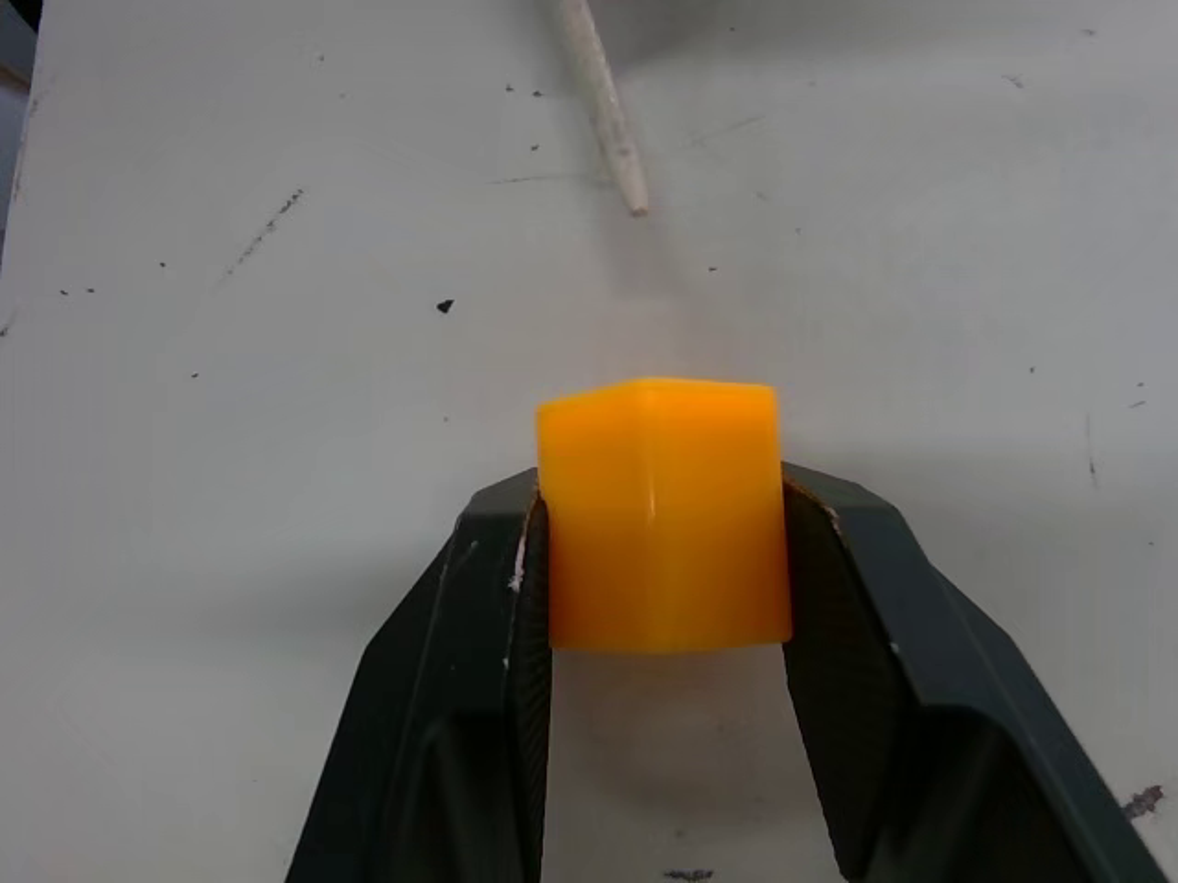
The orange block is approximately 27mm in width.
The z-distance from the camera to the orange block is 80mm.
